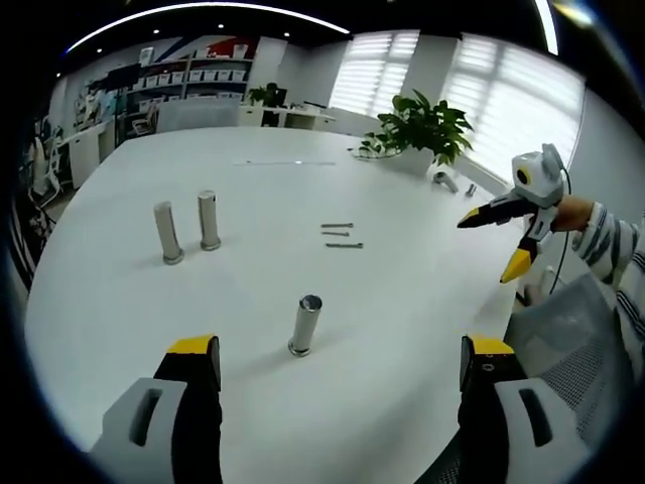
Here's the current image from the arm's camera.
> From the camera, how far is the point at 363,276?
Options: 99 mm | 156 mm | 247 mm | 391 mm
247 mm
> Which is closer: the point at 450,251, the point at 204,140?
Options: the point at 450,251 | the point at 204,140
the point at 450,251
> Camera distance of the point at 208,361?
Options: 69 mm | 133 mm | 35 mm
69 mm
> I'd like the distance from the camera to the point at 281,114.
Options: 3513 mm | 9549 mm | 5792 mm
3513 mm
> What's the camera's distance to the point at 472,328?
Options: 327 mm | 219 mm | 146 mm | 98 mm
219 mm
